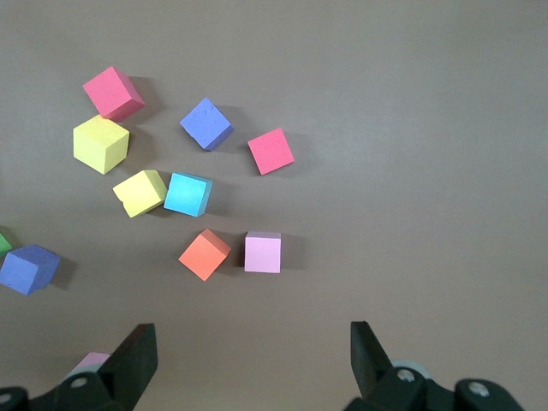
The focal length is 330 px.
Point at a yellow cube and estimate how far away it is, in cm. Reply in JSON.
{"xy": [101, 141], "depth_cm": 52.4}
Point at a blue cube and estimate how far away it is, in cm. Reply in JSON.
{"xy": [206, 124], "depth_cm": 53.5}
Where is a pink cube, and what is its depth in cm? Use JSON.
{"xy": [111, 90], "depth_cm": 53.5}
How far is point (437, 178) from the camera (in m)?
0.60
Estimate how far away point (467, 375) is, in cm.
63.7
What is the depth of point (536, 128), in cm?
58.3
